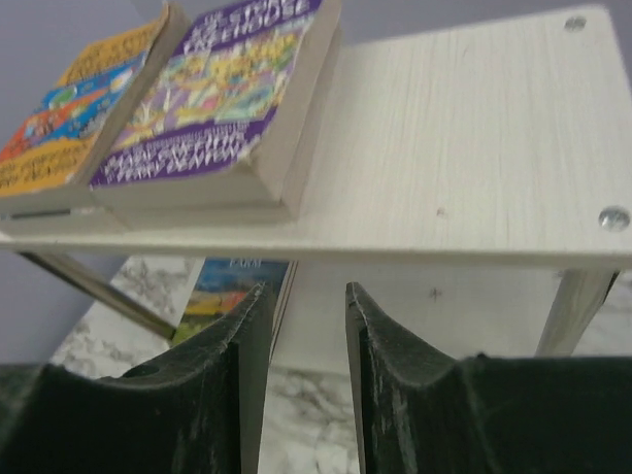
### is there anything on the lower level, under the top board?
Yes, a colourful book-like item

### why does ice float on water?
Ice is less dense than liquid water because water expands when it freezes.

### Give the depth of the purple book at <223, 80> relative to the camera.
10.6 inches

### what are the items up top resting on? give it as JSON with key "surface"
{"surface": "white shelf"}

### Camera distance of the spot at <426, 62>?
11.3 inches

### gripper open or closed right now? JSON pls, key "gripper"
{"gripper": "open"}

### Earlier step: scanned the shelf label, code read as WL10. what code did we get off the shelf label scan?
WL10

